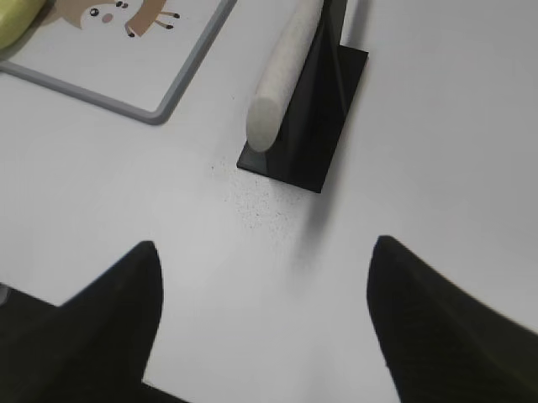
**Question:** need to line up on the board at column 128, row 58, how much each way
I need it in m. Format: JSON Use signs: + is right and up.
**Answer:** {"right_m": -0.130, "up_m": 0.019}

**Question:** Quick sanity check: is the stand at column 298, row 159 closer than 0.1 metres to the end effector tips? Format: JSON
**Answer:** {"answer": false}

**Question:** The board — how far ahead of the fingertips along the approach axis? I need it in m. Format: JSON
**Answer:** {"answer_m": 0.327}

